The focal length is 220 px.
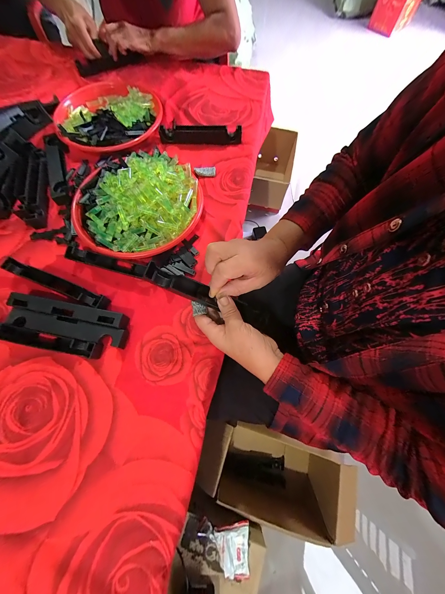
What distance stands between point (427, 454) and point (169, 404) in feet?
1.03

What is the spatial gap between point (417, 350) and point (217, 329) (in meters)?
0.21

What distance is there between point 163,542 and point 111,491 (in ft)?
0.32

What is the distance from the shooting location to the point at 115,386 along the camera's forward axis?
0.35m

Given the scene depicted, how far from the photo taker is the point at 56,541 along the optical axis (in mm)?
287

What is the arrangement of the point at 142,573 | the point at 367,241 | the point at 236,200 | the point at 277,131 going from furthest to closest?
1. the point at 277,131
2. the point at 236,200
3. the point at 142,573
4. the point at 367,241

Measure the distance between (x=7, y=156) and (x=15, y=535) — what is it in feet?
2.07

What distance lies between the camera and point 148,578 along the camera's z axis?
0.28m

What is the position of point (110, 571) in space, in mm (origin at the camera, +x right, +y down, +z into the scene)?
(-143, 352, 278)

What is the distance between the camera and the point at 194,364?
35.8 centimetres

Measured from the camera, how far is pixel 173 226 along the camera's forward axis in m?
0.41

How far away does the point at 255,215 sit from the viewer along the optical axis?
1.12 metres

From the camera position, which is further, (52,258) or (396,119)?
(52,258)

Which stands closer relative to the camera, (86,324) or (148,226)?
(86,324)

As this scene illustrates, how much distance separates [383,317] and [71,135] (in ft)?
2.27

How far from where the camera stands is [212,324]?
30.8 centimetres

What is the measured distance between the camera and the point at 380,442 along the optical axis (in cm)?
23.9

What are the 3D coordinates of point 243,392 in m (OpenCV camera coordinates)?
(0.038, 0.177, 0.400)

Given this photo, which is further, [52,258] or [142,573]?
[52,258]

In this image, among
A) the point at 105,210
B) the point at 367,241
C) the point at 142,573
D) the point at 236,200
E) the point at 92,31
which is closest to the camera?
the point at 367,241

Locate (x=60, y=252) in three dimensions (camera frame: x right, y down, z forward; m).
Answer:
(-0.319, -0.088, 0.425)

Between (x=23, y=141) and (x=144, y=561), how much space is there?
755mm

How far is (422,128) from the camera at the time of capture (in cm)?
20.9
